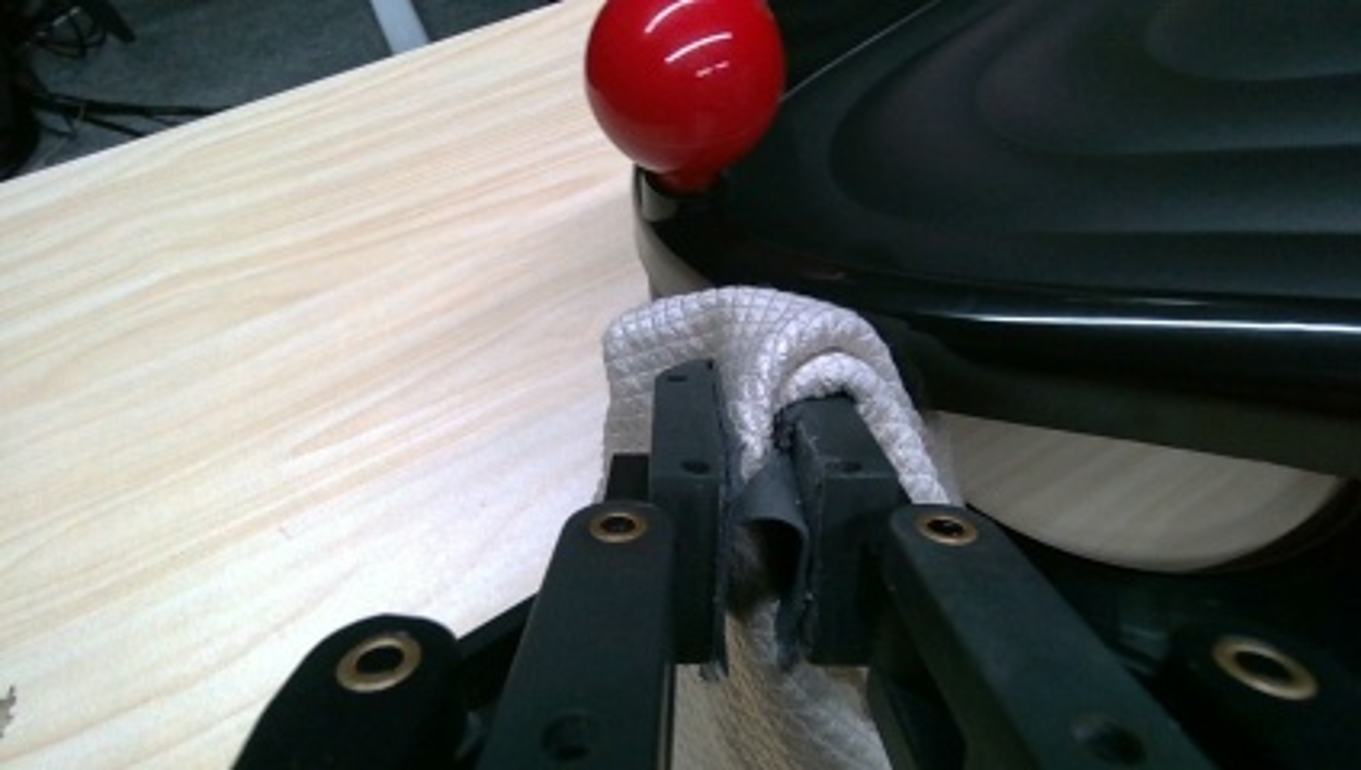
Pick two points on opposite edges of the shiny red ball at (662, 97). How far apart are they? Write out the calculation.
Physical span ≈ 3.0 cm
Edge pixels: (589, 97), (781, 97)
Span in pixels = 781 − 589 = 192 px
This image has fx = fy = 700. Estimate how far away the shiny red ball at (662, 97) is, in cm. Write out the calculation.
Depth = focal length × physical span ÷ span in pixels = 700 × 3.0 ÷ 192 = 10.9 cm
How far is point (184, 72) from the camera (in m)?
1.227
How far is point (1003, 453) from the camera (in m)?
0.225
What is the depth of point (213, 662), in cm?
19.9
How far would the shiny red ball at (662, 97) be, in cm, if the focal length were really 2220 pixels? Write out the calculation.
Depth = focal length × physical span ÷ span in pixels = 2220 × 3.0 ÷ 192 = 34.7 cm
